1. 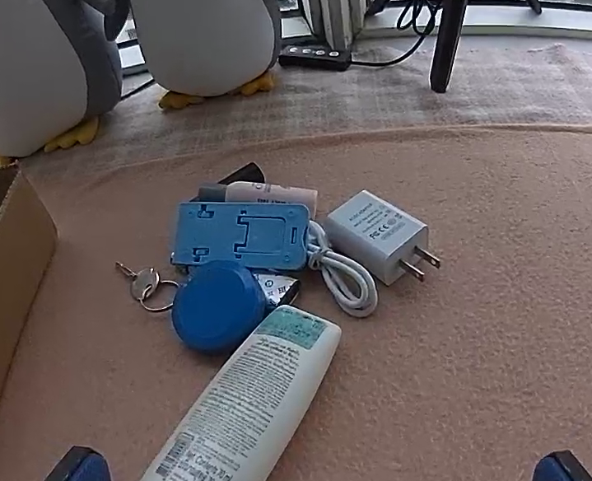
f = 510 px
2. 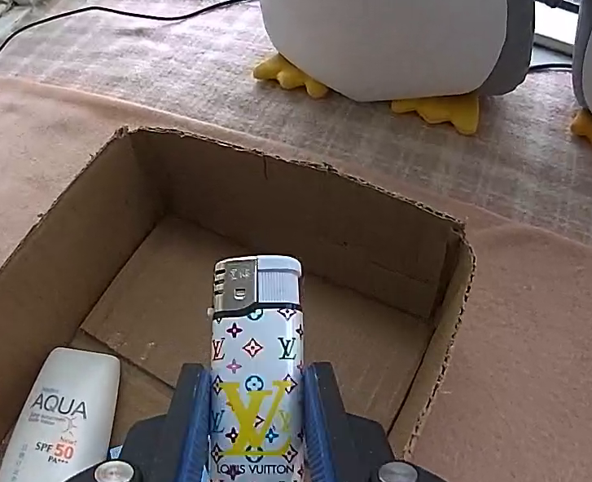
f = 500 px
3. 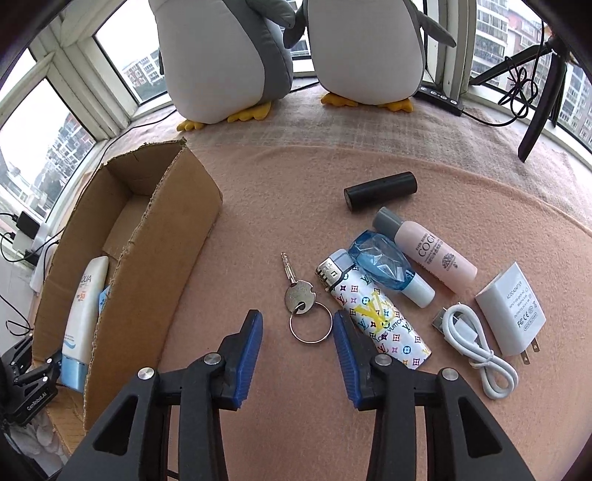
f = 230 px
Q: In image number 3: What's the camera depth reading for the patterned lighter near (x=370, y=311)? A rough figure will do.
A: 4 inches
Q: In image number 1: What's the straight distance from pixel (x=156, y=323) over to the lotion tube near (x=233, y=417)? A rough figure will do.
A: 4 inches
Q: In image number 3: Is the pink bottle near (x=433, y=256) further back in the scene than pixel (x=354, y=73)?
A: no
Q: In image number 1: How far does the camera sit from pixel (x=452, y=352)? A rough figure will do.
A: 9 inches
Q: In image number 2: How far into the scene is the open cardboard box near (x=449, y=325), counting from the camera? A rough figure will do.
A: 6 inches
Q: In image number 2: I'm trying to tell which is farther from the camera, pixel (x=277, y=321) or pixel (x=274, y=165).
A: pixel (x=274, y=165)
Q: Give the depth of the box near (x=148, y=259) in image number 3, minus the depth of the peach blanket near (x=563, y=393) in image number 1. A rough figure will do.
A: -4 inches
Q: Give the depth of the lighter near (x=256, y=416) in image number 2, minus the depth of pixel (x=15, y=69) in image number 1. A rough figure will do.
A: -11 inches
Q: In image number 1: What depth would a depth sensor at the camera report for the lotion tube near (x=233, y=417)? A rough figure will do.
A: 8 inches
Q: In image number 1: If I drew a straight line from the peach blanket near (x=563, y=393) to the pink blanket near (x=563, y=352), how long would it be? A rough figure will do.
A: 1 inch
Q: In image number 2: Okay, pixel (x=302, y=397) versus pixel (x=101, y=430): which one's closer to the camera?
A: pixel (x=302, y=397)
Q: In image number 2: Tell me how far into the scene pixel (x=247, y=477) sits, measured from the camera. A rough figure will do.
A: 4 inches
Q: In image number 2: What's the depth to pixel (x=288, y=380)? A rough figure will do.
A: 4 inches
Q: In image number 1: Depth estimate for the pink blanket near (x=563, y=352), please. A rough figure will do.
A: 9 inches
